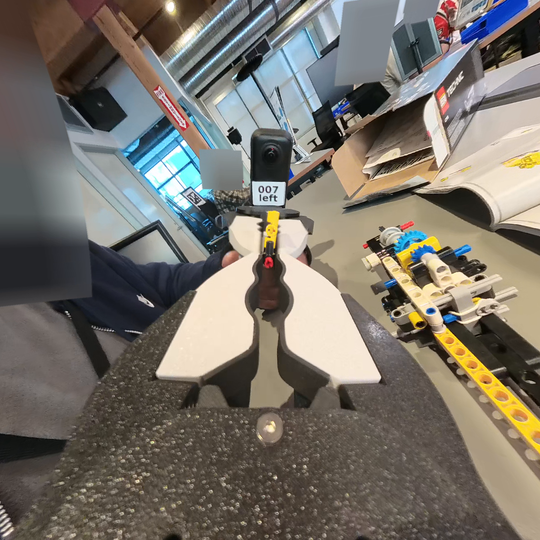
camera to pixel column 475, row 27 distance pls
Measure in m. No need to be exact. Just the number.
1.6
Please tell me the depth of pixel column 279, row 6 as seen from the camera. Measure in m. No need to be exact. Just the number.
3.8
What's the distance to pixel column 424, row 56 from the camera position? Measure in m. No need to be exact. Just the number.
1.5
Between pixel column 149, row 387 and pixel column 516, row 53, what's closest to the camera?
pixel column 149, row 387
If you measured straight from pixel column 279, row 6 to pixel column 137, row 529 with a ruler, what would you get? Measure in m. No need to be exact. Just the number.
5.8
